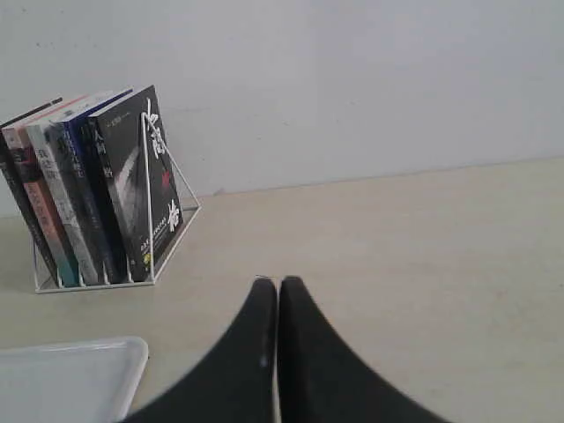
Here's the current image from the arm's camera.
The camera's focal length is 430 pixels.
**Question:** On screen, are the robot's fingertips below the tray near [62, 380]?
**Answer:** no

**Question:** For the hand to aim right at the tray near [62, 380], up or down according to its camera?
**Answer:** down

